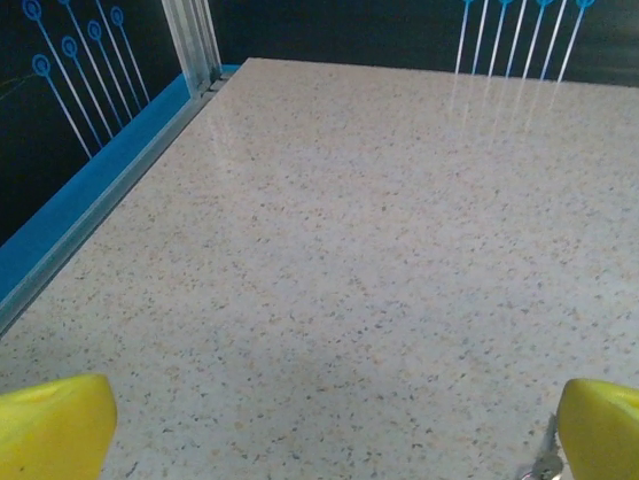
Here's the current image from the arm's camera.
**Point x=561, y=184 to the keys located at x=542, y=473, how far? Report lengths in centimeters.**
approximately 23.7 cm

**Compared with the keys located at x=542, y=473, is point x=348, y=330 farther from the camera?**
yes

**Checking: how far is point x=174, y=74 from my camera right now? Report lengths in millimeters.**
approximately 561 mm

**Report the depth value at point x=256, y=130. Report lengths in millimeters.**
approximately 454 mm

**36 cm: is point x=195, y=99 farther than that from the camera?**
yes

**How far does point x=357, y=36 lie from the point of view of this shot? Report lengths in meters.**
approximately 0.518 m

